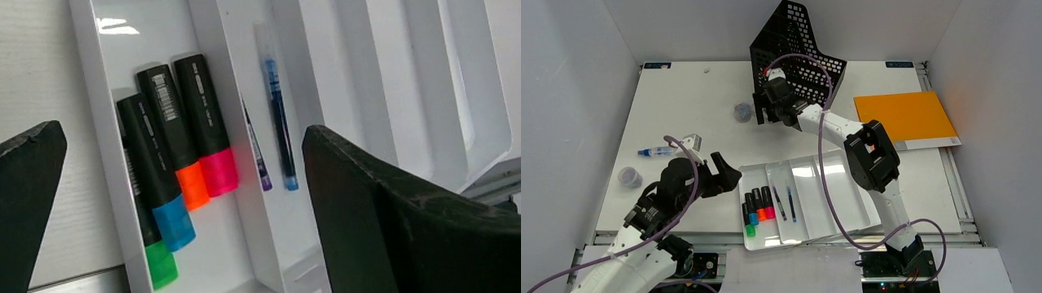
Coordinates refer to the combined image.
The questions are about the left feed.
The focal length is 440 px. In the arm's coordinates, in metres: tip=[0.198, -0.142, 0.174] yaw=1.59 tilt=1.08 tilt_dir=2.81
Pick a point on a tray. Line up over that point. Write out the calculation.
Tray: pixel (430, 35)
Going straight down, the gripper lands at: (58, 128)
Error right in the picture ≈ 0.366 m
Error up in the picture ≈ 0.095 m
Picture right, in the arm's axes = (cos(yaw), sin(yaw)) = (cos(1.59), sin(1.59)) = (-0.019, 1.000)
Picture up, in the arm's axes = (-sin(yaw), cos(yaw)) = (-1.000, -0.019)
Move = error right · picture right + error up · picture up = 0.366 · (-0.019, 1.000) + 0.095 · (-1.000, -0.019) = (-0.102, 0.364) m
Goal = tip + move = (0.198, -0.142) + (-0.102, 0.364) = (0.096, 0.222) m
Length of the move = √((-0.102)² + 0.364²) = 0.378 m
Lined up already (within 0.02 m)? 0.378 ≥ 0.02, so no
